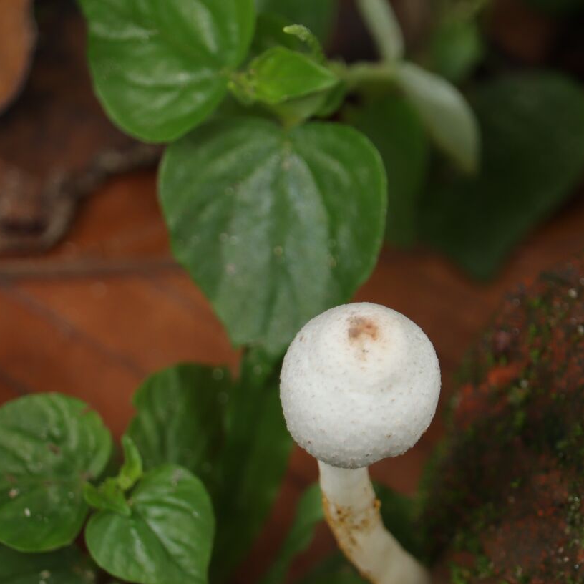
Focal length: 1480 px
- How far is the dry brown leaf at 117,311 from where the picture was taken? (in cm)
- 26 cm
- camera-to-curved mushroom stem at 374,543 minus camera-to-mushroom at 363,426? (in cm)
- 3 cm
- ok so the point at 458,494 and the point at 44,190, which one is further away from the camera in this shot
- the point at 44,190
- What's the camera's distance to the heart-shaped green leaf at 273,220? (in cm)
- 21 cm
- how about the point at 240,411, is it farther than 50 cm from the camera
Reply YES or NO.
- NO
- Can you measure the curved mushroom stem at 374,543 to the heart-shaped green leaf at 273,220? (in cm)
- 5 cm
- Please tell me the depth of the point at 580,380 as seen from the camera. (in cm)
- 20 cm
